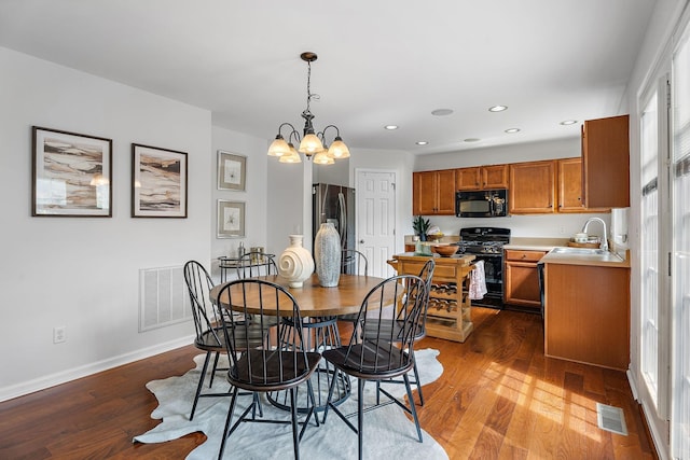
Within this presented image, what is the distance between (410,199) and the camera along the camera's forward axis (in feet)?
19.4

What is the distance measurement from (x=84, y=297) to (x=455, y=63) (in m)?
3.31

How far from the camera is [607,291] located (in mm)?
2855

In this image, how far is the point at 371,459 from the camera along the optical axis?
5.78 feet

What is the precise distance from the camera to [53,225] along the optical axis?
2623mm

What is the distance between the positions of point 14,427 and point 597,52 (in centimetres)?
433

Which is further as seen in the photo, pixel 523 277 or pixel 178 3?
pixel 523 277

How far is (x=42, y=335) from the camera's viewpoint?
8.45 feet

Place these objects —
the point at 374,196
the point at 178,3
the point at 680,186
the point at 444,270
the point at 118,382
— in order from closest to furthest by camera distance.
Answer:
the point at 680,186, the point at 178,3, the point at 118,382, the point at 444,270, the point at 374,196

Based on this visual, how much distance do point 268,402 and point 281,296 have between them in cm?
78

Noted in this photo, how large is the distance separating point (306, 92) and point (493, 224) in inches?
146

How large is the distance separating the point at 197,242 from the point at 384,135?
2.64 meters

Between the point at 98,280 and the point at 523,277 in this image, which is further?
the point at 523,277

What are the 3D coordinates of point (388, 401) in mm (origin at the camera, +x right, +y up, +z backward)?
(282, -1107, -2318)

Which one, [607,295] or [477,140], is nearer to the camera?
[607,295]

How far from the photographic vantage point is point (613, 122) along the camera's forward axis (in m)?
2.69

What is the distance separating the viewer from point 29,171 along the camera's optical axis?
251cm

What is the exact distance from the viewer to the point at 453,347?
339 centimetres

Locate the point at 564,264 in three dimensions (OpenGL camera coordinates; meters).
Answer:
(1.85, -0.29, -3.02)

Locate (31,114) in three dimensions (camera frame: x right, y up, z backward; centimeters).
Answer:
(-220, 81, -252)

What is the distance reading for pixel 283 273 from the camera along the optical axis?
2.26 m

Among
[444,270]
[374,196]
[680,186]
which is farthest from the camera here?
[374,196]

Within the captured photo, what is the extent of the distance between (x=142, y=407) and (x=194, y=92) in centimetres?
249
